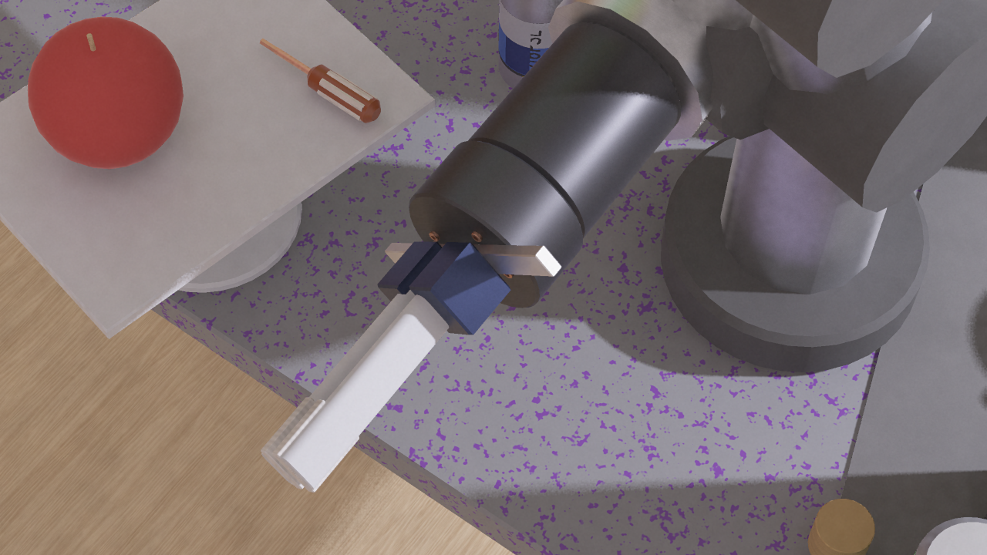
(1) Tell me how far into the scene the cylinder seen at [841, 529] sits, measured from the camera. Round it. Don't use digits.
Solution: Eighty-eight centimetres
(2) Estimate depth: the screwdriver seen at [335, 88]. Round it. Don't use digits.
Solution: Ninety-two centimetres
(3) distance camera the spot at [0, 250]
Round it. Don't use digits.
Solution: Two hundred three centimetres
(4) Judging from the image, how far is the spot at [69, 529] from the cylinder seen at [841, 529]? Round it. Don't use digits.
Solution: One hundred sixteen centimetres
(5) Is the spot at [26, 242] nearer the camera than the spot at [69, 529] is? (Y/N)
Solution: Y
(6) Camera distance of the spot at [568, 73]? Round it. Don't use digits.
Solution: Seventy-six centimetres
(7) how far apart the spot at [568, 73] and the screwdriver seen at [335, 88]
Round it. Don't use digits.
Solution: Twenty centimetres
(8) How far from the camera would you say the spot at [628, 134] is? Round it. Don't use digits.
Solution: Seventy-six centimetres
